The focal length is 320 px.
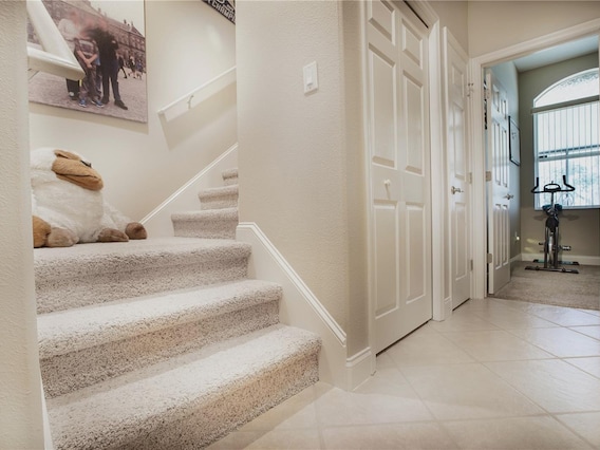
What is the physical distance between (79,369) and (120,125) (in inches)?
68.0

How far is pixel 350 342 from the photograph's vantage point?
4.23 ft

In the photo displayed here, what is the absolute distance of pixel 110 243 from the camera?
176 cm

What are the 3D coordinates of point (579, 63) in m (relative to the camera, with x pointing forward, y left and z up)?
(4.63, -4.09, 2.36)

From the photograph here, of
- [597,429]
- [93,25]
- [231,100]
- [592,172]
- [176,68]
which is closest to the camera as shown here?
[597,429]

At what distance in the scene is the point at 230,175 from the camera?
8.62 ft

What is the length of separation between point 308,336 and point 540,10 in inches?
119

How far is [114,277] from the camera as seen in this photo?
124 centimetres

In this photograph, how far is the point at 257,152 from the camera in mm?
1641

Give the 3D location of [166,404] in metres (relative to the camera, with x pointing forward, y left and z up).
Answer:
(0.87, 0.36, -0.48)

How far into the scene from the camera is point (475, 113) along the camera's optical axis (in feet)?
8.81

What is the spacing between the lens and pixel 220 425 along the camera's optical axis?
3.30 feet

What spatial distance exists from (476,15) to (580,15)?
2.37 feet

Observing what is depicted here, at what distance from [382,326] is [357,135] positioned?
3.11ft

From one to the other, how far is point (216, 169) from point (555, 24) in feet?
9.39

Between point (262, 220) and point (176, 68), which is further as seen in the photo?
point (176, 68)

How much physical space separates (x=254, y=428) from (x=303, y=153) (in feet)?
3.49

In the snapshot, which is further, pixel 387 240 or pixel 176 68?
pixel 176 68

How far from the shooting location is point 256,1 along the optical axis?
1639 mm

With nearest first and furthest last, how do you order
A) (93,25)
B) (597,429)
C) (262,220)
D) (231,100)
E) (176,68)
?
1. (597,429)
2. (262,220)
3. (93,25)
4. (176,68)
5. (231,100)

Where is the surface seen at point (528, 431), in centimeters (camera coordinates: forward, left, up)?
(99, -72, -65)

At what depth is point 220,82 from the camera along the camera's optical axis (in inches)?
109

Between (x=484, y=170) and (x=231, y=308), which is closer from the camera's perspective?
(x=231, y=308)
